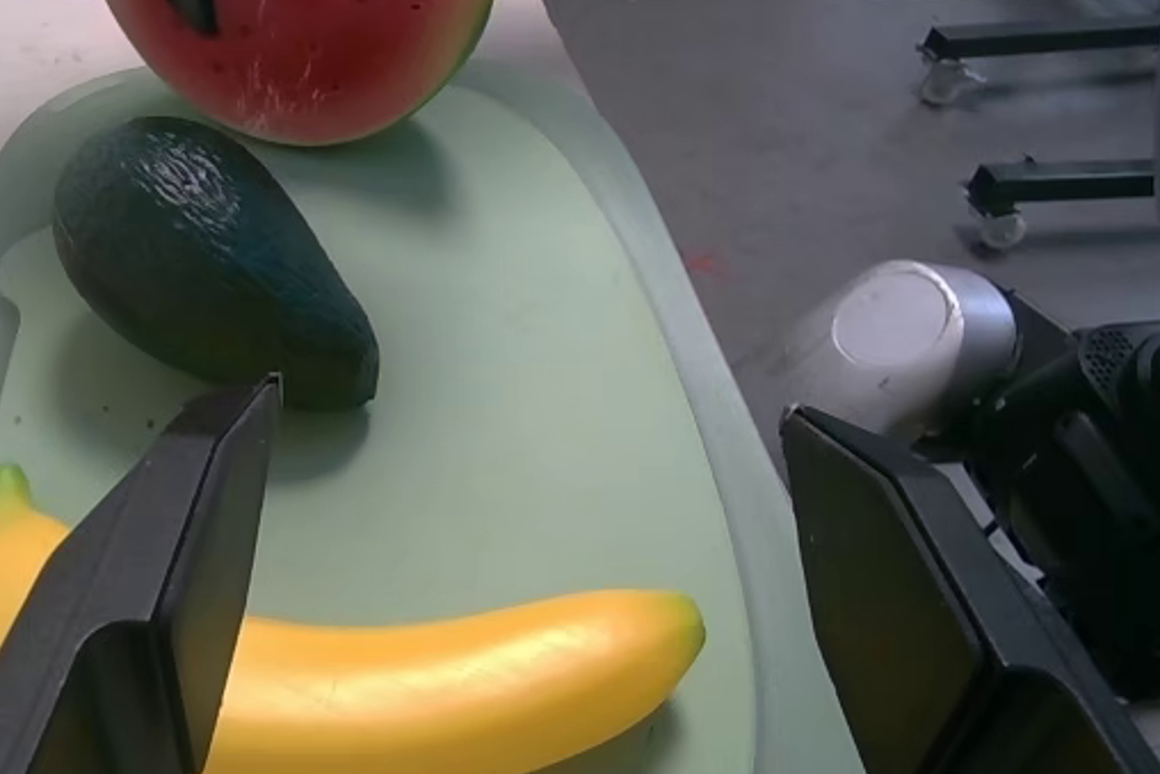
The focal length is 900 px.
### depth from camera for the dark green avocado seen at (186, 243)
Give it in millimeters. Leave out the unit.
213

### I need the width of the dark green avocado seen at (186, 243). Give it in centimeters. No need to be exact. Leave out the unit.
5

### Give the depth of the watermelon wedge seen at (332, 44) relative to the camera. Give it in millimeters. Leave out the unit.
280

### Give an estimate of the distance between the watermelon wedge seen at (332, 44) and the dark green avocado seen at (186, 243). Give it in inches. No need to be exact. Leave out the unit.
4

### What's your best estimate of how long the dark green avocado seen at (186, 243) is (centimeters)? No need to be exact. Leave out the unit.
9

